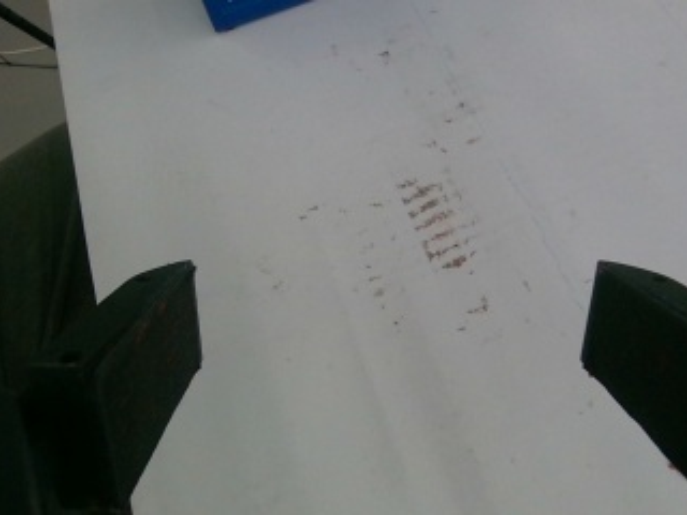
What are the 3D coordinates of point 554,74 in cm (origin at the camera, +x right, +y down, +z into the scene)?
(16.1, -14.0, 35.2)

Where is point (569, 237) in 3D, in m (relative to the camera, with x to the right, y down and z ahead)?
(0.151, -0.014, 0.310)

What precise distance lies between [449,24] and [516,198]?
0.527 feet

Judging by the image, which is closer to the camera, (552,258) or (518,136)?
(552,258)

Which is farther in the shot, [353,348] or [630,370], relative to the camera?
[353,348]

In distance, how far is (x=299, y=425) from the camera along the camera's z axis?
0.284 m

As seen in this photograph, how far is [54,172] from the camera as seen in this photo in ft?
1.470

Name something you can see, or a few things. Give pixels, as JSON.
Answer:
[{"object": "box", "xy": [252, 9]}]

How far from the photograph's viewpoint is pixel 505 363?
28.7 cm

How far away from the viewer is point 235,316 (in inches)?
12.21

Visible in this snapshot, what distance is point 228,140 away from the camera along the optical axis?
0.356 m

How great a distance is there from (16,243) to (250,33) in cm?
28.8

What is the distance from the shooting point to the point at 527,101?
1.136 ft

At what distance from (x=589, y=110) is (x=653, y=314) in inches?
12.37

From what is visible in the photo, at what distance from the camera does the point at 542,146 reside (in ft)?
1.093

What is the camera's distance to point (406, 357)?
0.960 feet

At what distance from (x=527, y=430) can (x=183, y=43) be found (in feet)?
1.280
